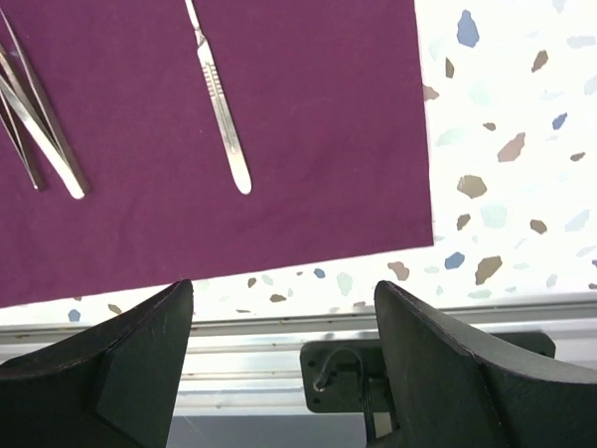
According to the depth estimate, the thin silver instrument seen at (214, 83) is 266mm from the camera.
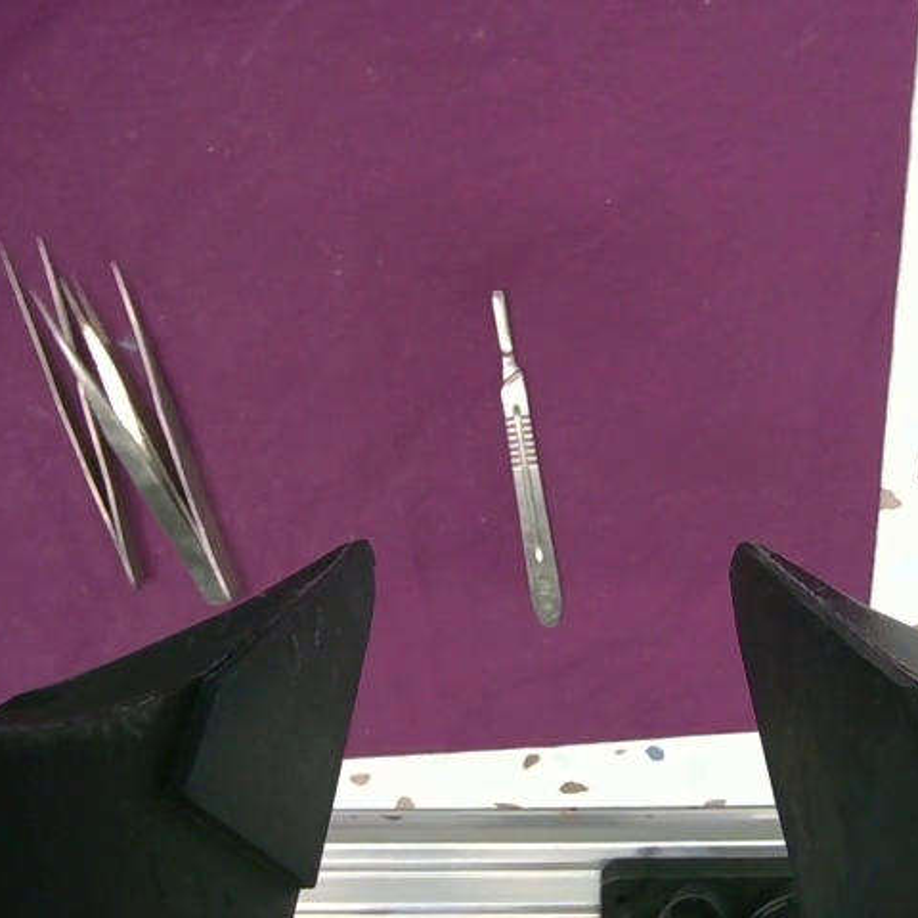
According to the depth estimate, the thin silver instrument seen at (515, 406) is 275mm from the camera.
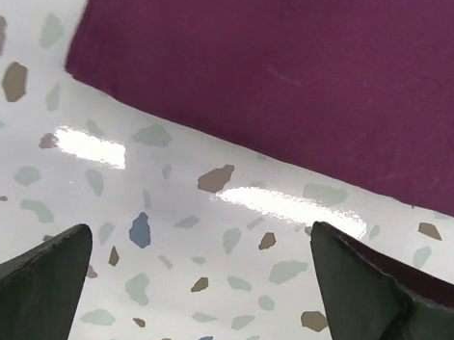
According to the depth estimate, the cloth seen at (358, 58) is 194mm from the camera.
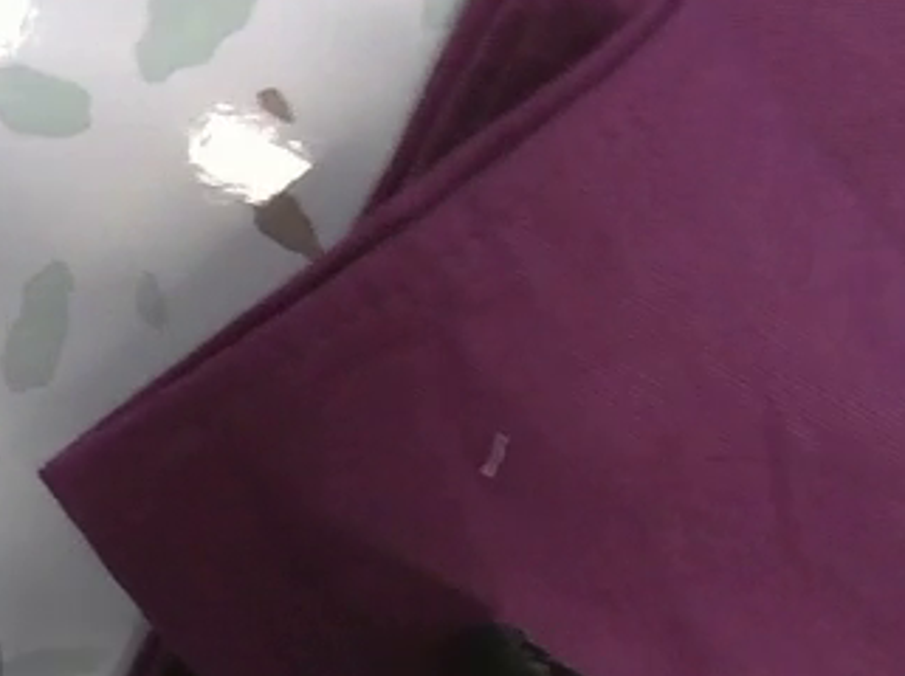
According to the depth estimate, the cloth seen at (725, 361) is 150mm from the camera.
